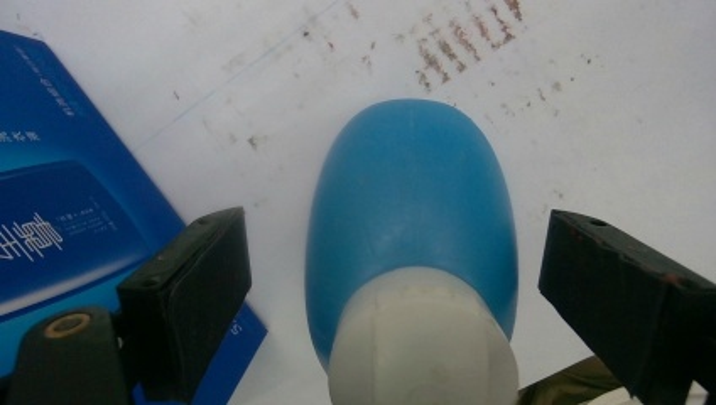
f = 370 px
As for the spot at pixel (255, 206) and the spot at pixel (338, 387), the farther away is the spot at pixel (255, 206).
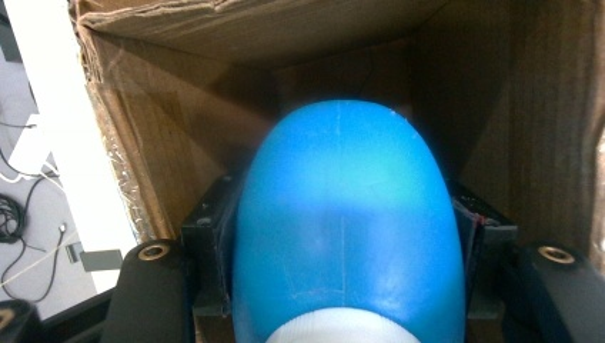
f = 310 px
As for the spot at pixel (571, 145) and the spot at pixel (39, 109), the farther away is the spot at pixel (39, 109).
